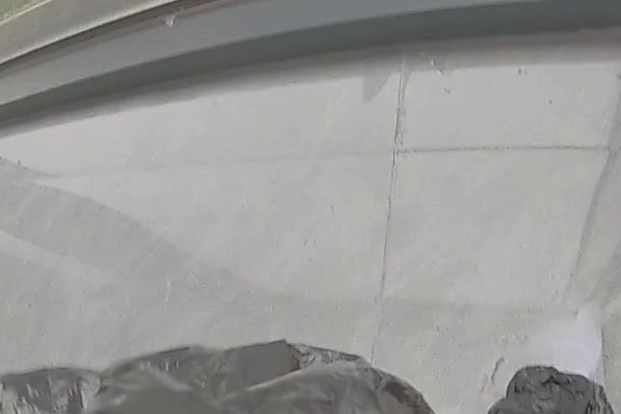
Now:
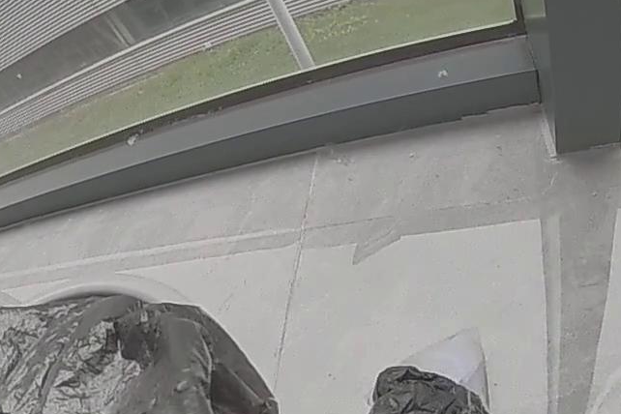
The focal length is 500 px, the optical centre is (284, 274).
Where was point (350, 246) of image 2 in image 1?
[453, 179]
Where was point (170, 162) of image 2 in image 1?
[223, 54]
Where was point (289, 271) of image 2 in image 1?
[383, 202]
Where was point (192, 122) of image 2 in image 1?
[244, 2]
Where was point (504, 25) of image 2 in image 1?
out of view
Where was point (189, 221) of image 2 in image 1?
[251, 125]
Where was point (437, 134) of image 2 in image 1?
[550, 48]
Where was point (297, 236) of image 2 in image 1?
[389, 159]
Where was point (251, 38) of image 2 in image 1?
out of view
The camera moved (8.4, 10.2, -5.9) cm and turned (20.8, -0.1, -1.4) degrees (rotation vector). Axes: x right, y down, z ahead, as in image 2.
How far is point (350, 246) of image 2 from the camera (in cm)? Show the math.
Same point in image 1: (453, 179)
Lens distortion: too large to triangulate
Estimated depth ~ 47.9 cm
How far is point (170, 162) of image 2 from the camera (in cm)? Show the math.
Same point in image 1: (223, 54)
Lens distortion: too large to triangulate
Estimated depth ~ 62.9 cm
